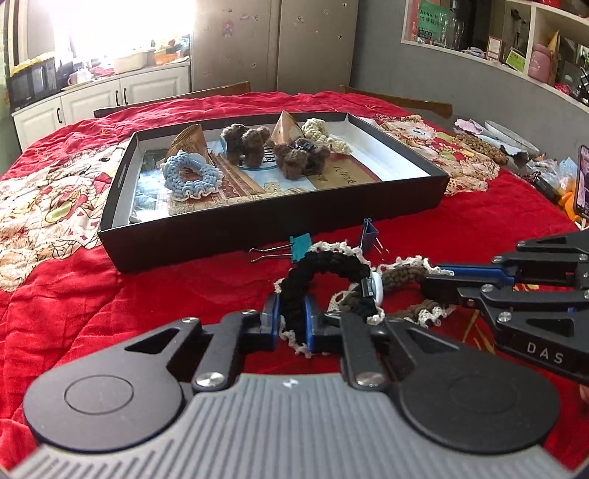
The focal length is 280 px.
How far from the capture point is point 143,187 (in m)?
0.26

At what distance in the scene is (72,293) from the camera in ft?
0.51

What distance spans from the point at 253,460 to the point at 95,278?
193 millimetres

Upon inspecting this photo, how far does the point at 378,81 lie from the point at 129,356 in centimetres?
162.9

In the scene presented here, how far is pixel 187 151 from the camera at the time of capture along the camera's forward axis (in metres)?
0.28

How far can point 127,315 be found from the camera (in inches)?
5.92

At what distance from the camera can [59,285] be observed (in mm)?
156

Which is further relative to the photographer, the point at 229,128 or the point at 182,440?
the point at 229,128

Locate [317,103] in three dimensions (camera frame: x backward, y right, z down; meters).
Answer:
(-0.571, 0.059, -0.296)

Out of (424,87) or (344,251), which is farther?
(424,87)

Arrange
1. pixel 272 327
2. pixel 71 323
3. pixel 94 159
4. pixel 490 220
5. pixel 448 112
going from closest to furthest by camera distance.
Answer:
pixel 272 327
pixel 71 323
pixel 490 220
pixel 94 159
pixel 448 112

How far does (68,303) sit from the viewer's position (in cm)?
14.6

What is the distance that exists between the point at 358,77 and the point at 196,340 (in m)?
1.75

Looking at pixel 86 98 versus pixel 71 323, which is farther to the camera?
pixel 86 98

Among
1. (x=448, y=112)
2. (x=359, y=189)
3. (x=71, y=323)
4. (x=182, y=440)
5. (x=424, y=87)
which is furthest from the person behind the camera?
(x=424, y=87)

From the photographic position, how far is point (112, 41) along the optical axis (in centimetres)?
132.5

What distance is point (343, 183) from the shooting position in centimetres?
28.5

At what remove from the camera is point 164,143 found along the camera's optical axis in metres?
0.32

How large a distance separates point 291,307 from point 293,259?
64mm

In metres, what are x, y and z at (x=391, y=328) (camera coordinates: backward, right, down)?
(-0.090, 0.036, 0.034)

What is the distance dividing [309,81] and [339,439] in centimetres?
161.8

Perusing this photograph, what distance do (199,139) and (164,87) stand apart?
1.55 metres

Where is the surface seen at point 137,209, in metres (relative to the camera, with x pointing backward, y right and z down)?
(-0.226, -0.143, -0.022)
